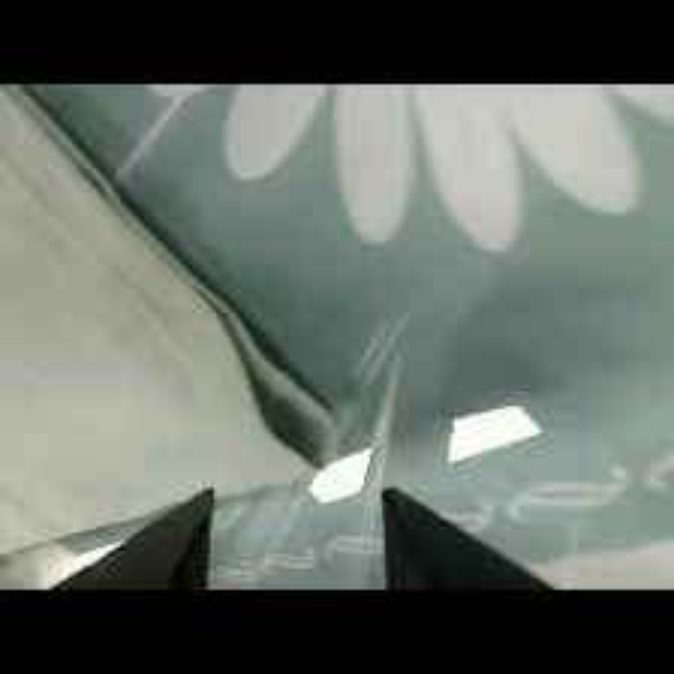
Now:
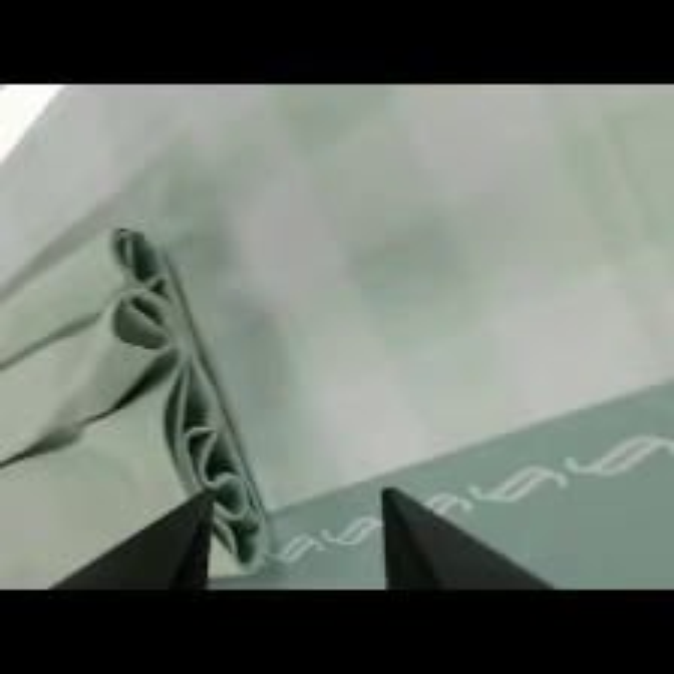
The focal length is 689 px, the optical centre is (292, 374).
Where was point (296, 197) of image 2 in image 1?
out of view
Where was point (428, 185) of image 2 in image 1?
out of view
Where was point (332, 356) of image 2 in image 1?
out of view
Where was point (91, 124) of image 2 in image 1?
out of view
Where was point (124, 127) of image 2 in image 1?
out of view
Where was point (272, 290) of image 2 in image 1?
out of view
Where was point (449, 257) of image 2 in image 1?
out of view
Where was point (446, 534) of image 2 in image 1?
on the gripper
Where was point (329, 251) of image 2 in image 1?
out of view
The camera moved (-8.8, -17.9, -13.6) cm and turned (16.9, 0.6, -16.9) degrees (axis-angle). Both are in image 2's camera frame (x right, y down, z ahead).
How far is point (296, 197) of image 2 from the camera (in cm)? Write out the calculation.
Match in image 1: out of view, so can't triangulate
Estimated depth ≈ 26.4 cm
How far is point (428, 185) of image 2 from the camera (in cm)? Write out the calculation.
Match in image 1: out of view, so can't triangulate
Estimated depth ≈ 23.5 cm
